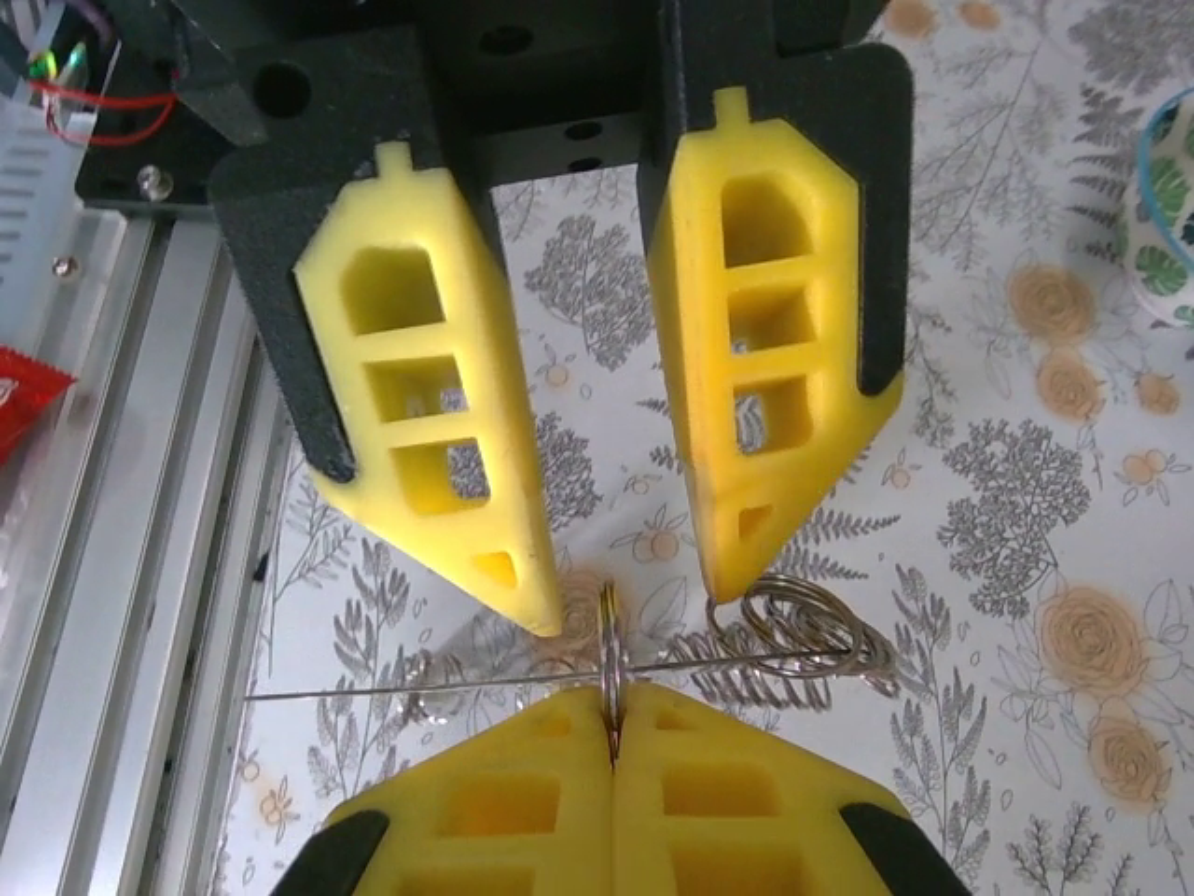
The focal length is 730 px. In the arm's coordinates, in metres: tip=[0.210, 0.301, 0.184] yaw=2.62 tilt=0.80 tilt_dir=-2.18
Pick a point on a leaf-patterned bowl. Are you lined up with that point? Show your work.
Leaf-patterned bowl: pixel (1166, 131)
Where the gripper would land, going straight down: (566, 724)
Error right in the image ≈ 0.249 m
Error up in the image ≈ 0.226 m
Image right, in the arm's axes = (cos(yaw), sin(yaw)) = (cos(2.62), sin(2.62)) = (-0.867, 0.498)
Image up, in the arm's axes = (-sin(yaw), cos(yaw)) = (-0.498, -0.867)
Move = error right × image right + error up × image up = 0.249 × (-0.867, 0.498) + 0.226 × (-0.498, -0.867) = (-0.328, -0.072) m
Target = tip + move = (0.210, 0.301) + (-0.328, -0.072) = (-0.118, 0.229) m
Distance to move = √((-0.328)² + (-0.072)²) = 0.336 m
Lined up (within 0.02 m)? 0.336 ≥ 0.02, so no
